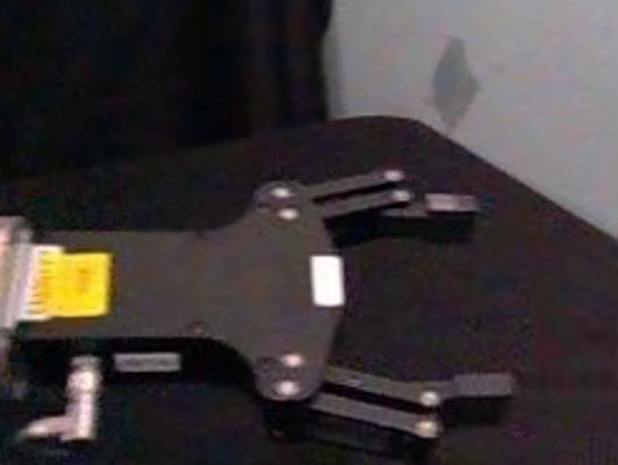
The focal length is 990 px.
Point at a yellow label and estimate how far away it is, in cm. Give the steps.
Location: (71, 282)
Edge pixels: (33, 285), (109, 285)
Size in the image = 109 - 33 = 76 px
Physical size ~ 2.2 cm
Depth = focal length * physical size / size in the image = 990 * 2.2 / 76 = 28.7 cm
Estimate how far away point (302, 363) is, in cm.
29.0
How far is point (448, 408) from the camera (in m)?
0.296
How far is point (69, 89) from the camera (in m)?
0.875
